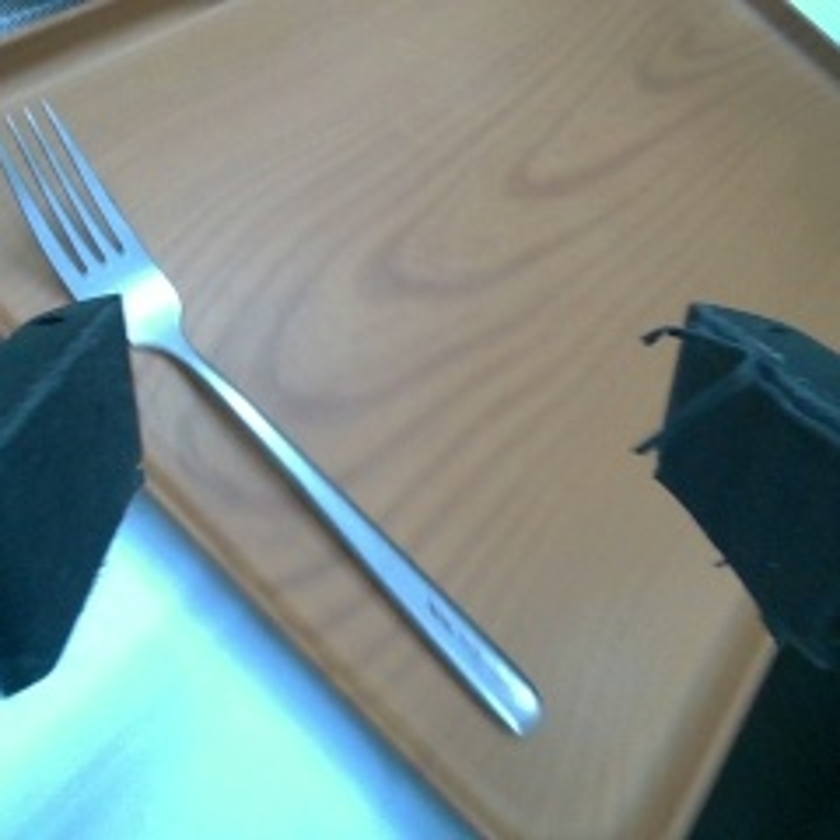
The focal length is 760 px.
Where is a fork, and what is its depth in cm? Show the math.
Pixel: (89, 243)
Endpoints: (4, 131), (476, 699)
Apparent span = sqrt((476 - 4)^2 + (699 - 131)^2) = 739 px
Actual span: about 19.3 cm
Distance = focal length * actual span / apparent span = 760 * 19.3 / 739 = 19.8 cm
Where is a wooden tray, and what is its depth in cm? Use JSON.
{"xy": [446, 187], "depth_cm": 25.0}
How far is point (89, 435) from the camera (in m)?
0.10
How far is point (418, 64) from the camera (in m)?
0.27
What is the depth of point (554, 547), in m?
0.21
